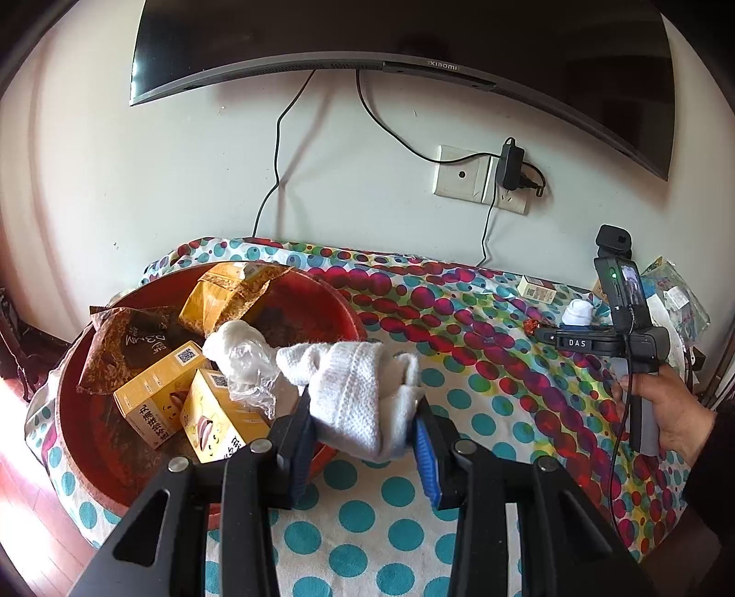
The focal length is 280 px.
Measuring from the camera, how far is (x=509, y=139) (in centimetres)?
34.8

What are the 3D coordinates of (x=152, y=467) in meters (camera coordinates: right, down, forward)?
(-0.170, 0.121, 0.156)

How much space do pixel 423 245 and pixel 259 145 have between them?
33.9cm

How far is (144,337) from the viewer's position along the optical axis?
0.220 m

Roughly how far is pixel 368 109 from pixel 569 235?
0.440m

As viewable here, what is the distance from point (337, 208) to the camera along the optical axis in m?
0.455

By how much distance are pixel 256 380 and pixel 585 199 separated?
0.605 metres

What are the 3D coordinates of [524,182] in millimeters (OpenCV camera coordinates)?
(266, -222, 371)

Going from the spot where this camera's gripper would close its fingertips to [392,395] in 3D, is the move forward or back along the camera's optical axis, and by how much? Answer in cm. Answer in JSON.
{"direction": "back", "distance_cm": 2.7}

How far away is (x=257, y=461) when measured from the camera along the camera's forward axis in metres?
0.066

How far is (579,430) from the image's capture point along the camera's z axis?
0.215m

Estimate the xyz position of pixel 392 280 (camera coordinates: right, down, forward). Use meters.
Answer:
(0.040, -0.049, 0.379)

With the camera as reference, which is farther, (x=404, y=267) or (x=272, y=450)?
(x=404, y=267)

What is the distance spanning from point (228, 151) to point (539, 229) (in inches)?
23.02

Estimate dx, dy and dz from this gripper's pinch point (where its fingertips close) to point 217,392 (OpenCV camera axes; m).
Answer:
(-0.097, 0.016, 0.036)

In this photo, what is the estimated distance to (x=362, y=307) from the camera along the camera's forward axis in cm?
35.5

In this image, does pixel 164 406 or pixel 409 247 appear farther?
pixel 409 247

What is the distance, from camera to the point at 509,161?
1.094ft

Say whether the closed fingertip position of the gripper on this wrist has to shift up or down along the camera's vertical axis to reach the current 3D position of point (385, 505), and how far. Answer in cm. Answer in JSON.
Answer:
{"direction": "down", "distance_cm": 9.9}

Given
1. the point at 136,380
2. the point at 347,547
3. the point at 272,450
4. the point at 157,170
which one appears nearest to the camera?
the point at 272,450

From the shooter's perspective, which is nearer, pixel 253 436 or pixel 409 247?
pixel 253 436

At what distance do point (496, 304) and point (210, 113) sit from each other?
58.1 centimetres

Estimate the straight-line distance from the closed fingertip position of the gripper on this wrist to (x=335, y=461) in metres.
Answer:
0.100

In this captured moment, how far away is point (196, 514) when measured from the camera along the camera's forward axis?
0.051 metres

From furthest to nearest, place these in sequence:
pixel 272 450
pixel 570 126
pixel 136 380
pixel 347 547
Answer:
1. pixel 570 126
2. pixel 136 380
3. pixel 347 547
4. pixel 272 450

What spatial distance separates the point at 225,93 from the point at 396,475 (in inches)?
22.92

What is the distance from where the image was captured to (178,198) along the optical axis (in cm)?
44.3
